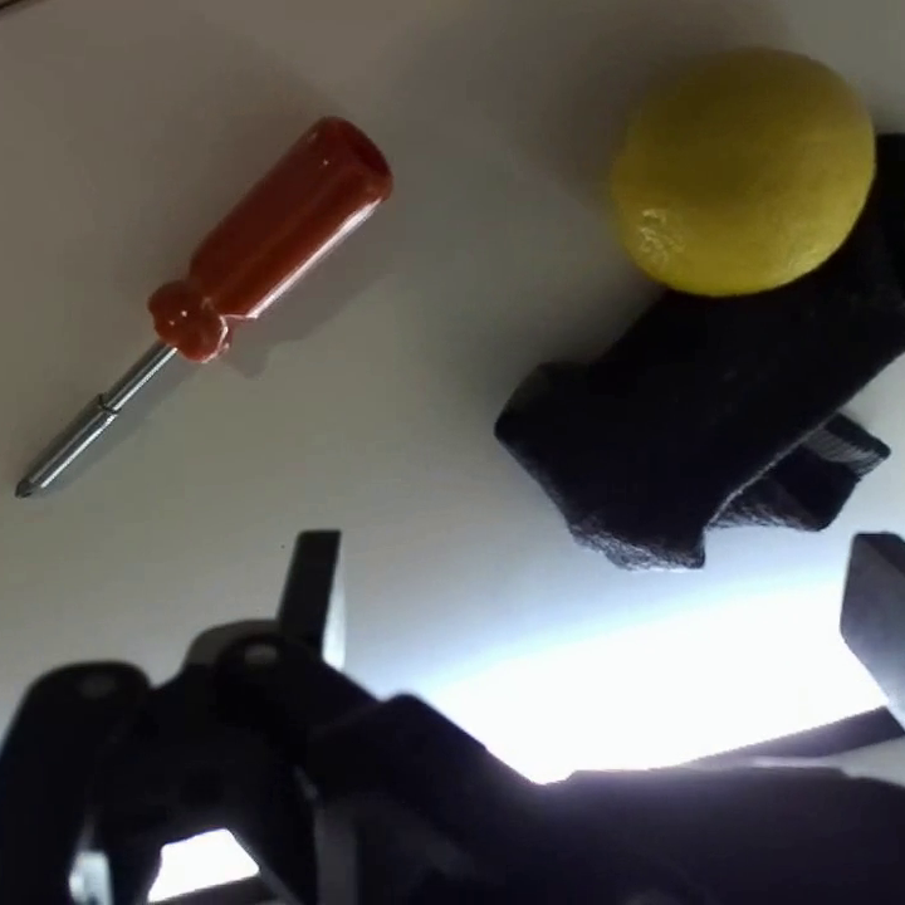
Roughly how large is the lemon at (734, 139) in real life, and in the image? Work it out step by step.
Physical span ~ 6.3 cm
Opposite edges: (714, 58), (771, 287)
Apparent span = sqrt((771 - 714)**2 + (287 - 58)**2) = 236 px
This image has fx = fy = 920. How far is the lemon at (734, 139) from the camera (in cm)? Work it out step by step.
Depth = focal length * physical span / apparent span = 920 * 6.3 / 236 = 24.6 cm
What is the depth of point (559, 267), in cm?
31.2
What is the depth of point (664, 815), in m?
0.088
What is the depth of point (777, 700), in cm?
47.7
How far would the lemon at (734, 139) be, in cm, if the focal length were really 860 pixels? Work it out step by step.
Depth = focal length * physical span / apparent span = 860 * 6.3 / 236 = 23.0 cm
